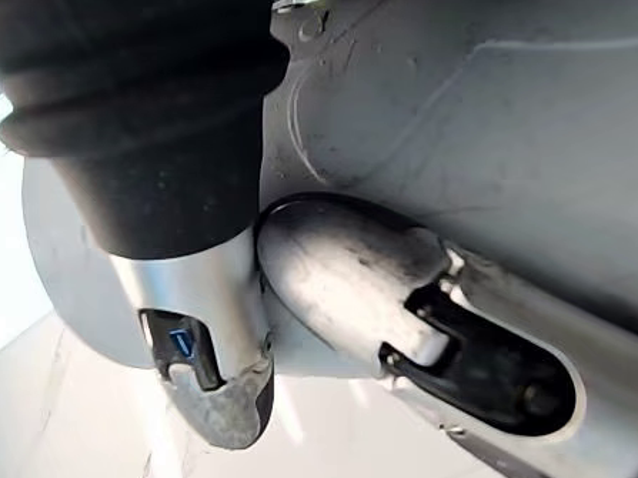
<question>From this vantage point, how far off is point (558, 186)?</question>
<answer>about 72 millimetres</answer>
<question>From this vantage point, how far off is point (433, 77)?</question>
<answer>about 80 millimetres</answer>
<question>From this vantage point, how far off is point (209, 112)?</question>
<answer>about 56 millimetres</answer>
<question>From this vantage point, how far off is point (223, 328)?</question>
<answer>about 71 millimetres</answer>
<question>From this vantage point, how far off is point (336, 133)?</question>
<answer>about 77 millimetres</answer>
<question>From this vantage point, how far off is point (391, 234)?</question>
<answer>about 68 millimetres</answer>
